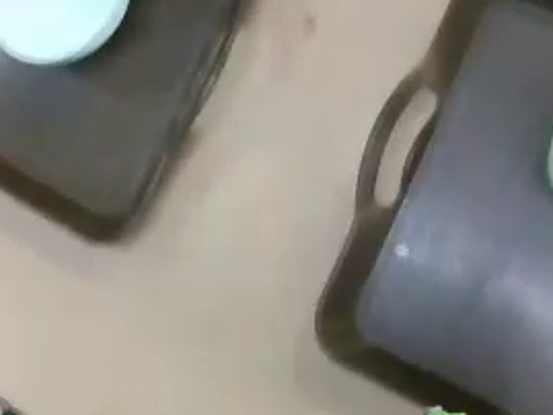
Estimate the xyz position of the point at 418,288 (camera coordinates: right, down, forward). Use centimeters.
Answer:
(9.3, 5.2, 48.2)

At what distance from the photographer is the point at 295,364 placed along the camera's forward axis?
504mm

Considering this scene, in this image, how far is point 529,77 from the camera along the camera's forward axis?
47.5 centimetres

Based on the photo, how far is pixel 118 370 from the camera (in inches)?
21.10

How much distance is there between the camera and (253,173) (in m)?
0.522

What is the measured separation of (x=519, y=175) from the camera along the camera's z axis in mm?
472

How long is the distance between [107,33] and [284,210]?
0.576 feet

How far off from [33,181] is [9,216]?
0.038 meters

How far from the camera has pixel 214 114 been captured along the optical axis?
533 millimetres

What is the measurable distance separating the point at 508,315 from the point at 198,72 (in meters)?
0.273

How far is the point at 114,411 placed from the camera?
21.03 inches

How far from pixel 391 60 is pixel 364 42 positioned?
0.023m

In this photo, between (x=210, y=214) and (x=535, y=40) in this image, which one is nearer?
(x=535, y=40)

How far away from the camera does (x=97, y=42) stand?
0.508 meters

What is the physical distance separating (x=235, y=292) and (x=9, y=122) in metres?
0.233

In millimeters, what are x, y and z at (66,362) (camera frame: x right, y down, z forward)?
(-159, 119, 548)

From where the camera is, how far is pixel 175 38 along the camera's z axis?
0.542m

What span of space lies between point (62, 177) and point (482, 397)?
346 millimetres

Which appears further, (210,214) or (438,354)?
(210,214)

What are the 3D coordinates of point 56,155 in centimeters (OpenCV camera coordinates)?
(-17.0, -4.1, 56.0)
